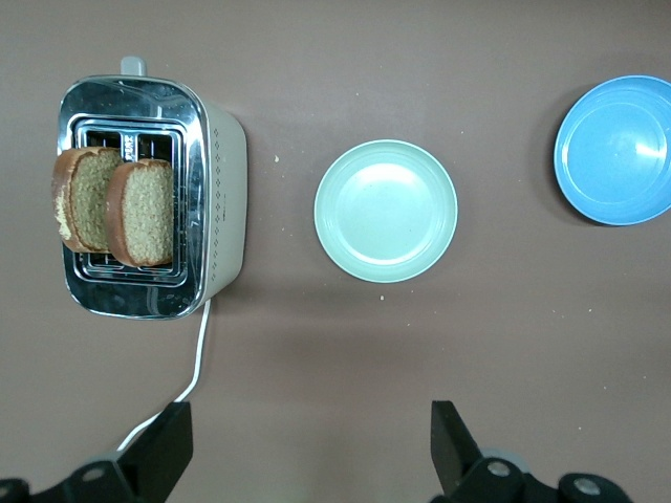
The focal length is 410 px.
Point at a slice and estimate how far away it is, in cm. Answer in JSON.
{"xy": [138, 215], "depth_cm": 38.8}
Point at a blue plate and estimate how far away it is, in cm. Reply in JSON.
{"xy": [611, 149], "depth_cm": 56.2}
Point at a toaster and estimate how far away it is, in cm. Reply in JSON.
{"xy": [138, 114], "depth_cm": 39.6}
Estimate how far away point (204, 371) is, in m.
0.631
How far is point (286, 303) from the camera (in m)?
0.612
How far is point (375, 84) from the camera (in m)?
0.561
